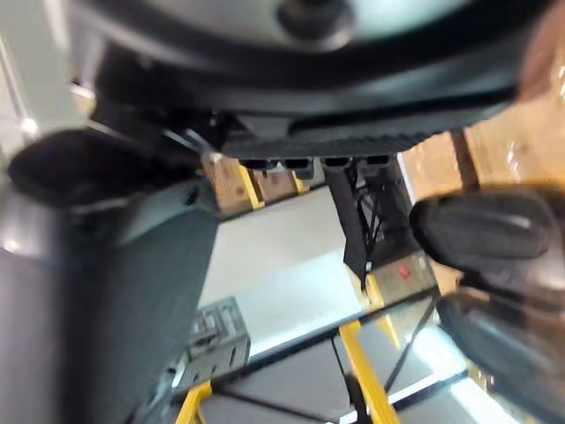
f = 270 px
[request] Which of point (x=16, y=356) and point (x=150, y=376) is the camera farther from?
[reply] Point (x=150, y=376).
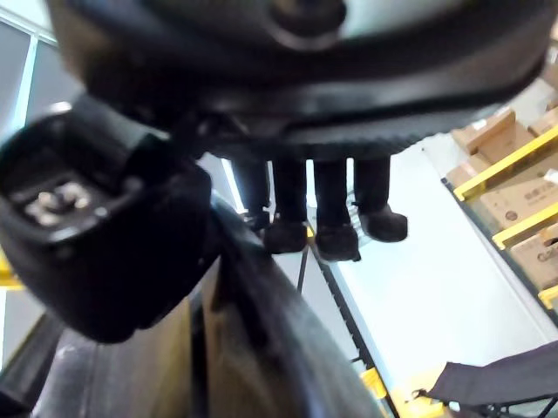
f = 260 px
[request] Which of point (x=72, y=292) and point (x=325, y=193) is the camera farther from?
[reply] Point (x=325, y=193).
